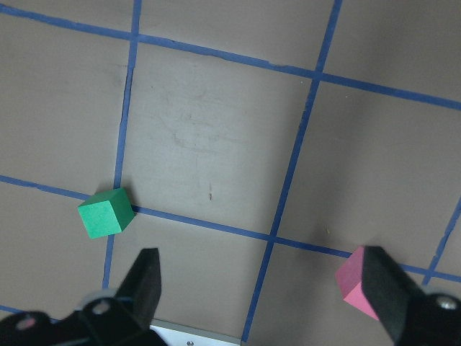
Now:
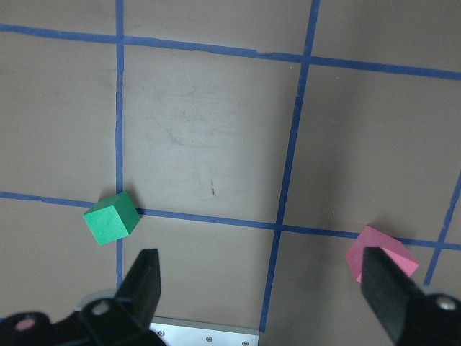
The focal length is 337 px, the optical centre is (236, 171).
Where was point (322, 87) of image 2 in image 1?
[330, 105]
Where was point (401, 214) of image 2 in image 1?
[395, 238]
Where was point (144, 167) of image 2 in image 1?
[144, 165]
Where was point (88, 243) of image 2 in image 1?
[80, 235]
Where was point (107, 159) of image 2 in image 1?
[108, 154]
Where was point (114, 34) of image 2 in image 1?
[129, 30]
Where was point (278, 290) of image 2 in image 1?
[265, 302]
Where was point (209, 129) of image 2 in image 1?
[213, 134]
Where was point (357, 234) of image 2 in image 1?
[349, 254]
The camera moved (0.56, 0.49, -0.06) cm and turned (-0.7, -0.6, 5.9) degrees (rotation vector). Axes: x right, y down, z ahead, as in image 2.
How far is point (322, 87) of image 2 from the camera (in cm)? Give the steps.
Match in image 1: (330, 105)
Lens distortion: small
With the camera's turn undone = (330, 105) rotated by (0.7, 0.6, -5.9) degrees = (327, 91)
Disparity in x = 327 - 322 = 5 px, too small to triangulate
Depth: about 43.7 cm
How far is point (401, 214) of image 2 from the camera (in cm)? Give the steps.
Match in image 1: (395, 238)
Lens distortion: small
With the camera's turn undone = (395, 238) rotated by (0.7, 0.6, -5.9) degrees = (405, 217)
Disparity in x = 405 - 401 = 4 px, too small to triangulate
Depth: about 48.8 cm
